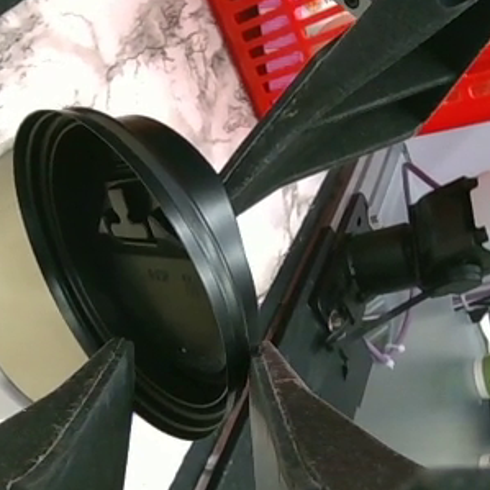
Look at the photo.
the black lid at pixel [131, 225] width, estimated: 47 mm.
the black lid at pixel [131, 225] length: 82 mm.
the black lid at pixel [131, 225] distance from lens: 155 mm.
